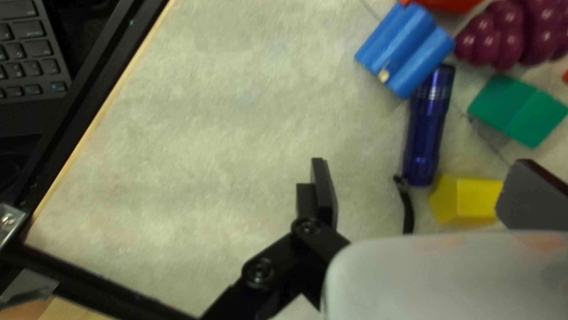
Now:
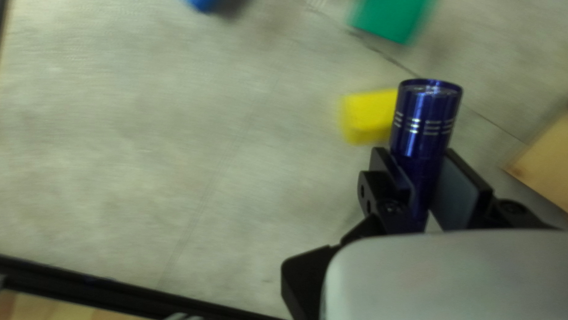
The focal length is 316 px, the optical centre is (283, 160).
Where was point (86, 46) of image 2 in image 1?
[224, 83]
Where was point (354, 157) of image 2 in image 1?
[428, 229]
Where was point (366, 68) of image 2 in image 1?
[470, 154]
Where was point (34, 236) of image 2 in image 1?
[96, 246]
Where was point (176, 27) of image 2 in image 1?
[315, 84]
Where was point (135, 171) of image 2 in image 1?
[222, 203]
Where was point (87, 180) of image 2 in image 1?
[172, 204]
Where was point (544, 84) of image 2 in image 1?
out of view
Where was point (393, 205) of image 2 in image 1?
on the gripper
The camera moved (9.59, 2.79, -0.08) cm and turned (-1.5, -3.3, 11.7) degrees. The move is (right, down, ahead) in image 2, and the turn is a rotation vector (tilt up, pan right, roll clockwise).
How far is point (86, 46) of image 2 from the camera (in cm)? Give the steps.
In image 1: (224, 83)
Lens distortion: small
With the camera's turn undone = (224, 83) rotated by (1.5, 3.3, -11.7) degrees = (227, 87)
Disparity in x = 227 - 86 = 141 px
Pixels from centre = 227 - 283 = -56 px
Depth = (focal length * move right - pixels from centre * move ahead) / disparity = (316 * 9.59 - (-56) * (-0.08)) / 141 = (3030.44 - 4.48) / 141 = 3025.96 / 141 = 21.5 cm
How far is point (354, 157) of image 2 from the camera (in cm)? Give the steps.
In image 1: (428, 229)
Lens distortion: small
With the camera's turn undone = (428, 229) rotated by (1.5, 3.3, -11.7) degrees = (460, 189)
Disparity in x = 460 - 354 = 106 px
Pixels from centre = 460 - 283 = 177 px
Depth = (focal length * move right - pixels from centre * move ahead) / disparity = (316 * 9.59 - 177 * (-0.08)) / 106 = (3030.44 - (-14.16)) / 106 = 3044.6 / 106 = 28.7 cm
